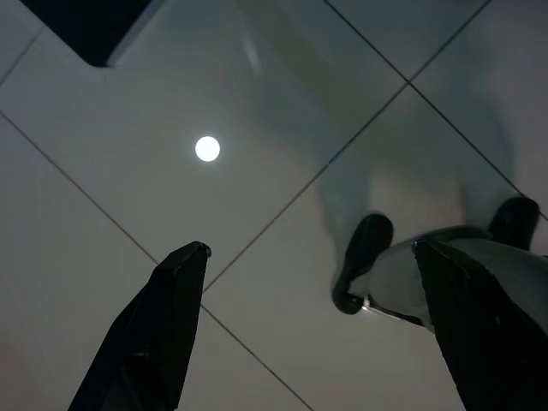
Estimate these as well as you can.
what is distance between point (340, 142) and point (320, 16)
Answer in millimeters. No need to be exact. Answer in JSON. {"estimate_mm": 227}
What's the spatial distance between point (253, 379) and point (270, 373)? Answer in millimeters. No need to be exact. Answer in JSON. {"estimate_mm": 36}
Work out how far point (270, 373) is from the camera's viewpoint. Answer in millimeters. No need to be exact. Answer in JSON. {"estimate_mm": 688}
